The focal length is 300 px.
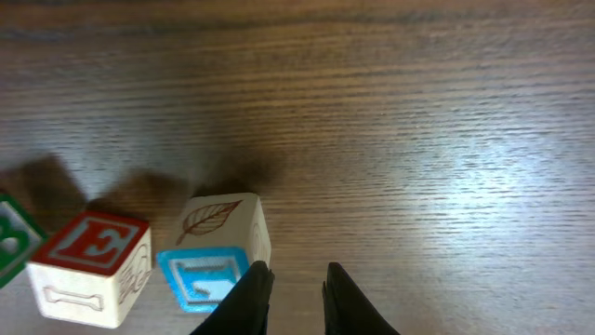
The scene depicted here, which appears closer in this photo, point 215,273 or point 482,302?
point 215,273

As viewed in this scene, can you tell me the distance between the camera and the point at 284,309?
0.152 m

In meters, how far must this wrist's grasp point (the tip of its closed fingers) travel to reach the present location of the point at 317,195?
0.035

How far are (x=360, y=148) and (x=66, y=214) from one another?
12.8cm

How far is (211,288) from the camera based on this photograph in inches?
3.99

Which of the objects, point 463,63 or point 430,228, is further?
point 430,228

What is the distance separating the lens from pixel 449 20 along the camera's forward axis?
0.088 metres

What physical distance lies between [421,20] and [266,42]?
0.047 metres

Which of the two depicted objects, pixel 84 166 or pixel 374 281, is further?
pixel 374 281

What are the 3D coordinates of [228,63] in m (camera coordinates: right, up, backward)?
(-0.021, 0.033, -0.097)

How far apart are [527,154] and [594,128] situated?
0.021 m

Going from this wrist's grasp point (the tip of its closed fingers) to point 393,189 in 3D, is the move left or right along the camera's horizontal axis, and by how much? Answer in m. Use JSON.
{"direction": "right", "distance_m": 0.038}

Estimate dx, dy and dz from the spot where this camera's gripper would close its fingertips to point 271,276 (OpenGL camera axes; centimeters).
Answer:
(-0.7, 0.1, 0.2)

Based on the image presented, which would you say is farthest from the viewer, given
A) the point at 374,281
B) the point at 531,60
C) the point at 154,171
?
the point at 374,281

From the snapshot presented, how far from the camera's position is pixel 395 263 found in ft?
0.440

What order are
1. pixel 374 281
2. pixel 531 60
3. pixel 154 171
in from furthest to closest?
pixel 374 281, pixel 154 171, pixel 531 60

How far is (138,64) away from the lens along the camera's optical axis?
99mm

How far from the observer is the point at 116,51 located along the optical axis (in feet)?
0.318

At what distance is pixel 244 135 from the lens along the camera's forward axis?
0.356ft

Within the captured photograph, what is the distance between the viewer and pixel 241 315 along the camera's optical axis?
0.061 meters

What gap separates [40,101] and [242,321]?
107 millimetres

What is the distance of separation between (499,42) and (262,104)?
0.076 meters

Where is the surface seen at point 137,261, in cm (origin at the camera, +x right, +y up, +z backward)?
(-6.5, -3.9, -12.3)

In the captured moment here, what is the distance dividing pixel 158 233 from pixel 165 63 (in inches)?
2.90

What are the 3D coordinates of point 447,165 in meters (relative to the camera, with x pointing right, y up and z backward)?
(0.056, 0.000, -0.110)

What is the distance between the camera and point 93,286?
4.22 inches

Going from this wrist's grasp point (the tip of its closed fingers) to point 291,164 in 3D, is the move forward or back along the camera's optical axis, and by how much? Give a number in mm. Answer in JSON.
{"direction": "forward", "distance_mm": 18}
